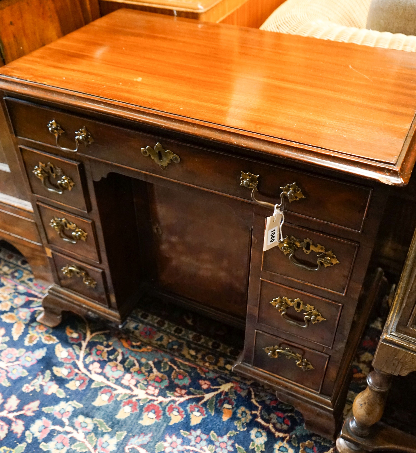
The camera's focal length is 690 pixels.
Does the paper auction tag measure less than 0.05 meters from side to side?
yes
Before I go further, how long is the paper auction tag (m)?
0.09 meters
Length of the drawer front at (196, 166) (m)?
0.70 meters
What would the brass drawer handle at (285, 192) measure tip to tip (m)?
0.12 meters
